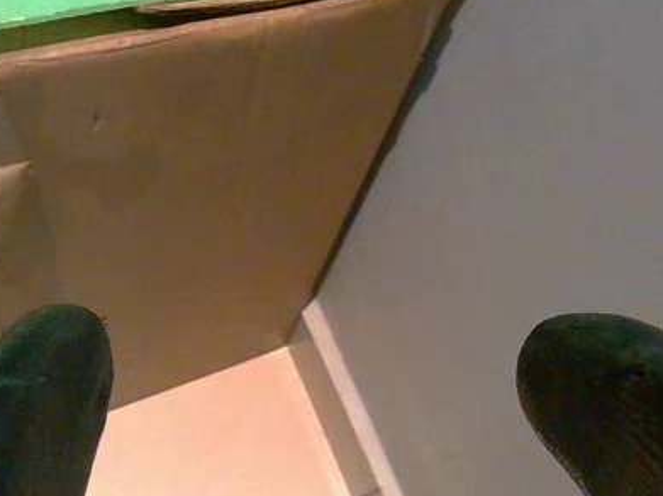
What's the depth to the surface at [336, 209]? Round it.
Looks like 54 centimetres.
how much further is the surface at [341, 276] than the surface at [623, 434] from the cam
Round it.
Looks like 57 centimetres.
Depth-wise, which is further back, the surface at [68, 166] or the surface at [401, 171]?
The farther one is the surface at [401, 171].
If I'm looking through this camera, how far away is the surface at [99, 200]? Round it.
38 centimetres or so.
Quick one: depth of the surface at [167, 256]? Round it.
It's 47 centimetres away.
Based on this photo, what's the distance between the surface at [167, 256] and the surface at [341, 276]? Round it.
My estimate is 22 centimetres.
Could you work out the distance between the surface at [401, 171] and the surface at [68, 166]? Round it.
About 24 centimetres, straight-line.
